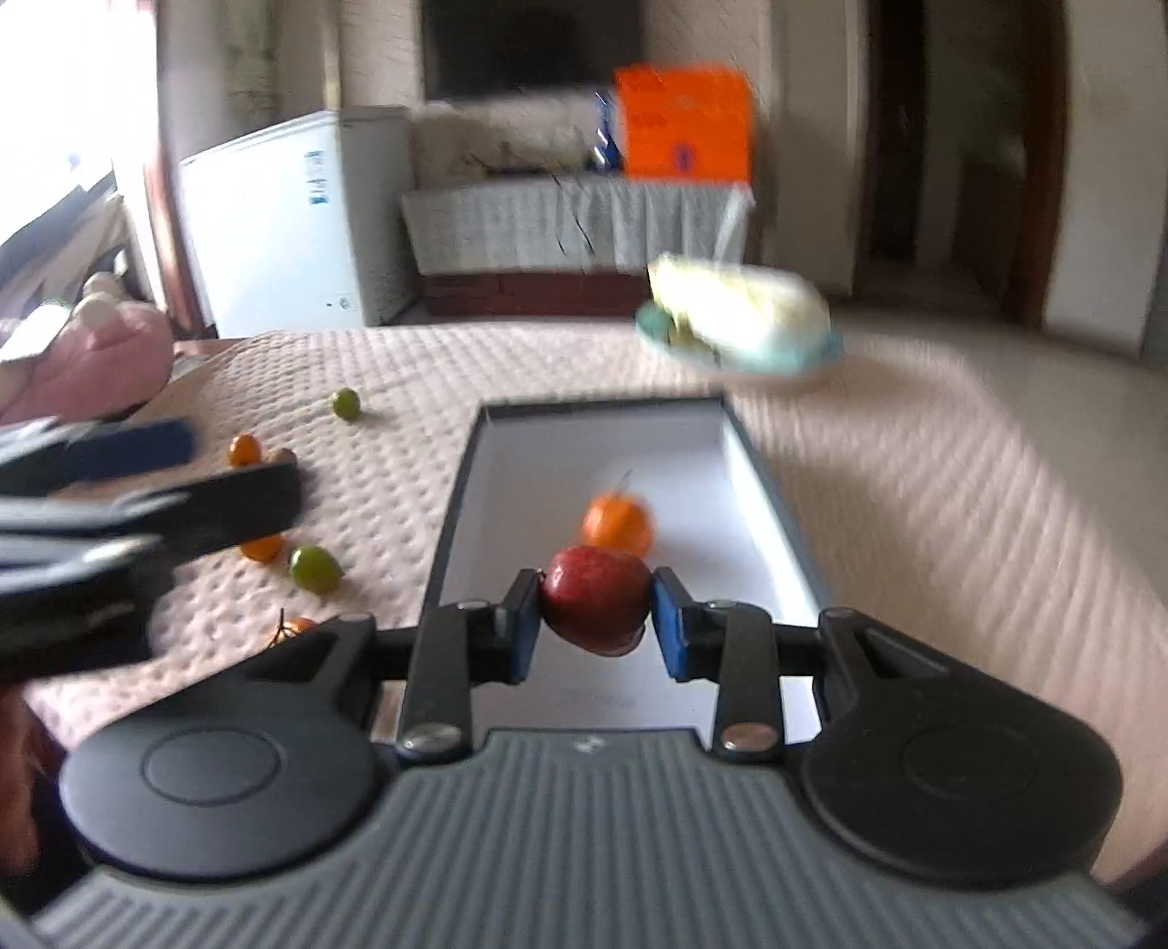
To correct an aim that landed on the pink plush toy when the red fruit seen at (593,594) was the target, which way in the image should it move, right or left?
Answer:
right
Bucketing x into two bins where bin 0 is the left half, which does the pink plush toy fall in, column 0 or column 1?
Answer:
column 0
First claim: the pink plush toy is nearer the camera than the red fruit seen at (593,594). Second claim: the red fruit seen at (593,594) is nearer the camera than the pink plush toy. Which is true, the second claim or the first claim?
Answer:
the second claim
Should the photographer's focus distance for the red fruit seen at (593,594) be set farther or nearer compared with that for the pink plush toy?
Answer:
nearer
